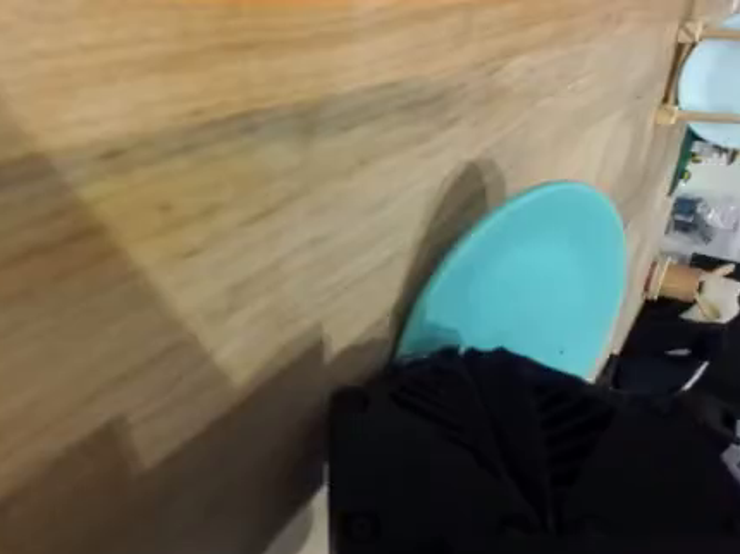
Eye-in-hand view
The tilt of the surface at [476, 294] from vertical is 69 degrees.
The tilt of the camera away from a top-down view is 64 degrees.
